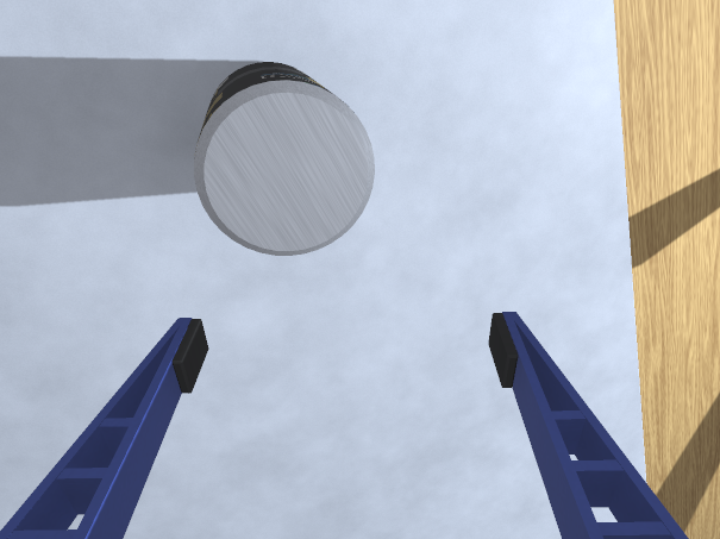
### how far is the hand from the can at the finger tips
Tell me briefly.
approx 0.102 m

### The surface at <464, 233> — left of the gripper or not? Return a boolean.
False

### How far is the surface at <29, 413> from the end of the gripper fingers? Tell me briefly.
0.330 m from the fingertips.

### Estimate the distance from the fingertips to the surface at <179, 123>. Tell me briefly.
0.219 m away.

